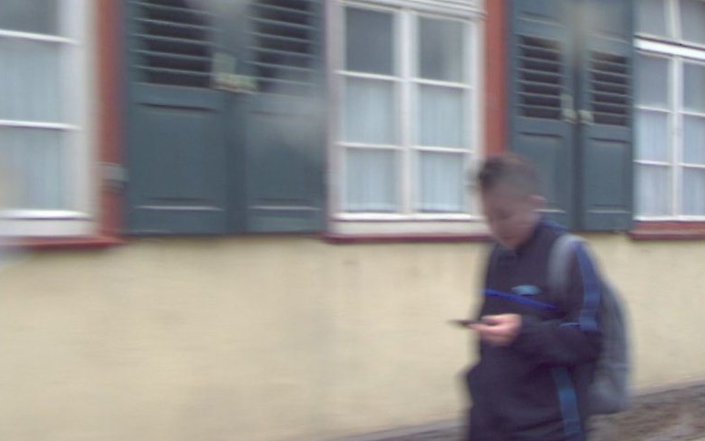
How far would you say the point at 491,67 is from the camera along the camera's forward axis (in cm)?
457

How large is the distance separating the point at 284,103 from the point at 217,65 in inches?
12.6

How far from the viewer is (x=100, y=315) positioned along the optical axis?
3497 millimetres

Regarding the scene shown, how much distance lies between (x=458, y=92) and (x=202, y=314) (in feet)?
5.83

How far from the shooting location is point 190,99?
143 inches

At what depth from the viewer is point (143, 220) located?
3550 millimetres

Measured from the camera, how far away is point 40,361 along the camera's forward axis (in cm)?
339

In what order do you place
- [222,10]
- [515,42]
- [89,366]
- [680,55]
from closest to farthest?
[89,366] → [222,10] → [515,42] → [680,55]

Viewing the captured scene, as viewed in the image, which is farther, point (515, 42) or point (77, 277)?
point (515, 42)

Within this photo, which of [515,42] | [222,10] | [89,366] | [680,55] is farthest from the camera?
[680,55]

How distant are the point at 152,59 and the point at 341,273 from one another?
3.90ft

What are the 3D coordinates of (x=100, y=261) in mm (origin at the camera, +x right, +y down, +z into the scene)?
(-944, 153, 3511)

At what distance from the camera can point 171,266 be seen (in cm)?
366

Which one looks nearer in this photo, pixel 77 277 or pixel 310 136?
pixel 77 277

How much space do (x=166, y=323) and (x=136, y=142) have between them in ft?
2.25

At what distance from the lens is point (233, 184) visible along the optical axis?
3.73 m

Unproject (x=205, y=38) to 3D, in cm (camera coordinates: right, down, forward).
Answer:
(-57, -69, 367)

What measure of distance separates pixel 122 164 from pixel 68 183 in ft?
0.88

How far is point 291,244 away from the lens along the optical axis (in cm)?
393

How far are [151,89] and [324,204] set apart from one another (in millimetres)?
846

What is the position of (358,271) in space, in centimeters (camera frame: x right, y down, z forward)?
(3, 22, 411)

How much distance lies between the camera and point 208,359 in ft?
12.2

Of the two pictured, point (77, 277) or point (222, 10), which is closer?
point (77, 277)
